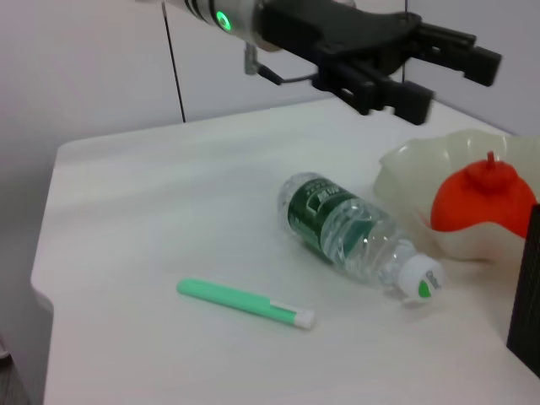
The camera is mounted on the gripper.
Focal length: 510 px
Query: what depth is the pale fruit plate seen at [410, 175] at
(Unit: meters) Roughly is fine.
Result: about 0.51 m
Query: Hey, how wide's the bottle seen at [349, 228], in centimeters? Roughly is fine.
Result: about 6 cm
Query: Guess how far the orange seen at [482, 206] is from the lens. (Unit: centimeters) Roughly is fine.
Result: about 43 cm
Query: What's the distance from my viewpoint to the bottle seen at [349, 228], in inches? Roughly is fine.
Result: about 16 in
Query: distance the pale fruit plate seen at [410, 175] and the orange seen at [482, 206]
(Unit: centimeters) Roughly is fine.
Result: about 10 cm
